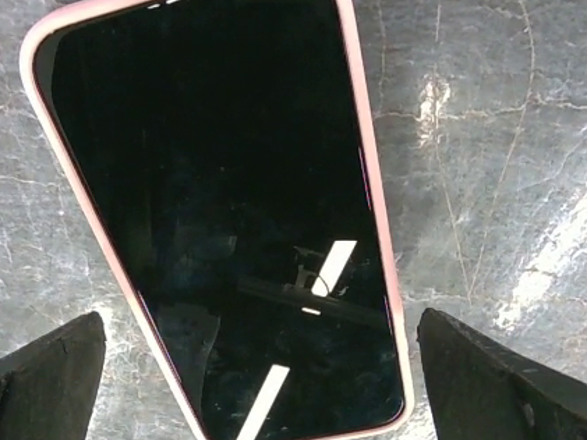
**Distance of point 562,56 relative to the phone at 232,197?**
0.087m

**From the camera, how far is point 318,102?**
0.128m

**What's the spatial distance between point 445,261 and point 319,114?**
0.064m

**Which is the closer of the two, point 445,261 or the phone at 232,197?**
the phone at 232,197

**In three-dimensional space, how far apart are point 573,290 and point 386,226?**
0.071m

